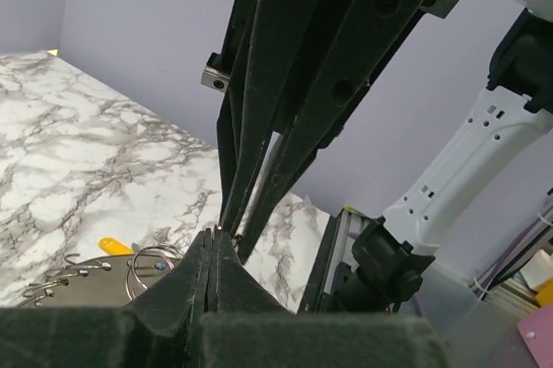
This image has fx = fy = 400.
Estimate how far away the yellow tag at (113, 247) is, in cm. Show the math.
Real size ≈ 3.7 cm
Opposite edges: (99, 240), (127, 254)
Apparent size = √((127 − 99)² + (254 − 240)²) = 31 px
Distance = focal length × real size ÷ apparent size = 400 × 3.7 ÷ 31 = 47.7 cm
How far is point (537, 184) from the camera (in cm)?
67.7
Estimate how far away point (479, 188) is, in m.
0.424
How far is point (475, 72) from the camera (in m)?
0.655
